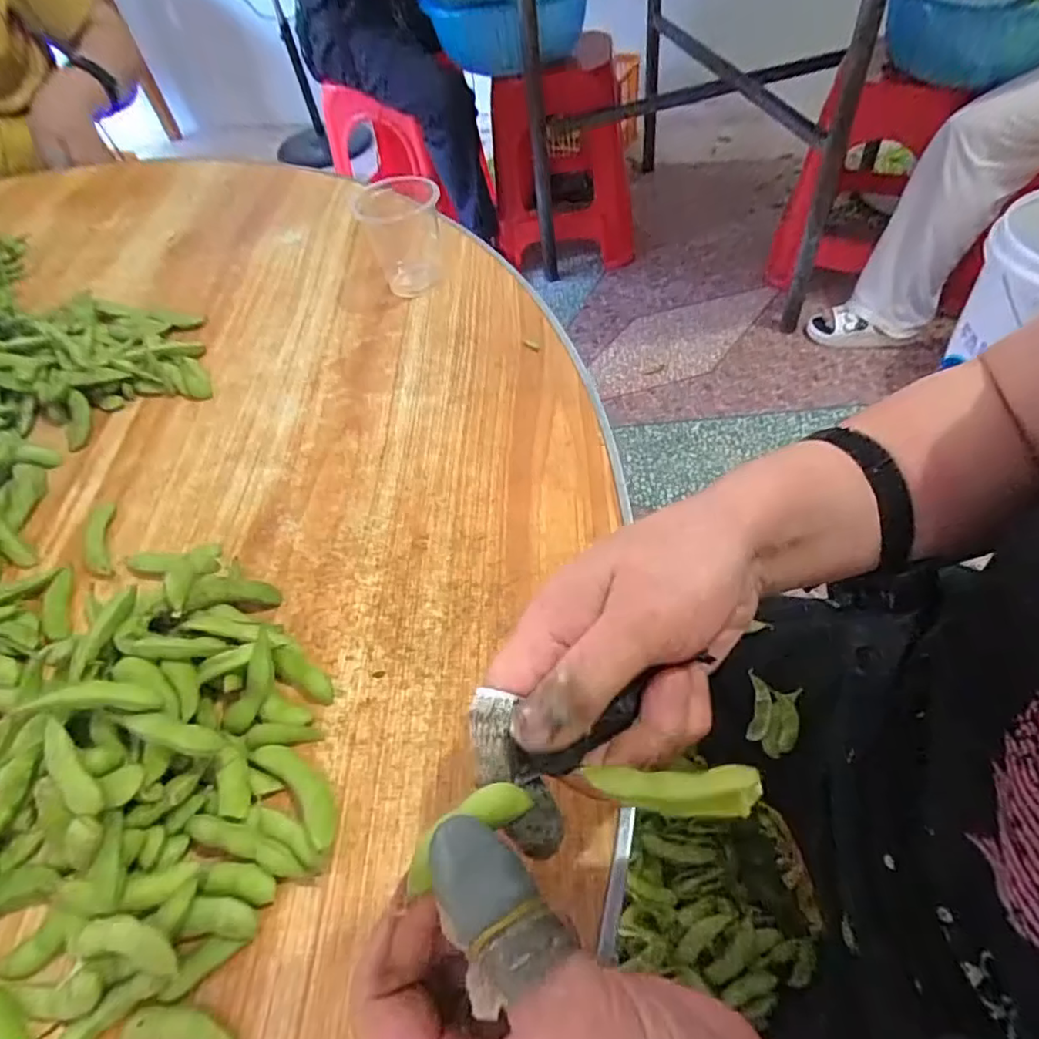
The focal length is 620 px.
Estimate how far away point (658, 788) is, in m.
0.184
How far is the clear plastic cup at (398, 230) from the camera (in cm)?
48.6
